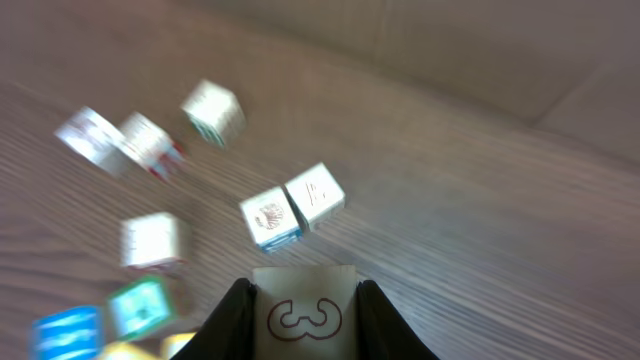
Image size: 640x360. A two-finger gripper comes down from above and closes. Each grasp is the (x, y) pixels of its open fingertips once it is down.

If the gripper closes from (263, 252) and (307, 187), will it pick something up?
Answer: No

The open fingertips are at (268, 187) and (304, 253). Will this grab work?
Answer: Yes

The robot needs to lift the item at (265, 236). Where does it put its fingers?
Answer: [[280, 183], [313, 245]]

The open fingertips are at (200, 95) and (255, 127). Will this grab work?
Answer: Yes

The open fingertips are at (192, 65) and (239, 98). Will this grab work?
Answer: No

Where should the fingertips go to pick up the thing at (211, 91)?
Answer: [[185, 100], [258, 139]]

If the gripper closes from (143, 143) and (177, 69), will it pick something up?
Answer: No

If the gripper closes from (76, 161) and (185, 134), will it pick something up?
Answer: Yes

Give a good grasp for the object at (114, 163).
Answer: [[92, 177], [169, 126]]

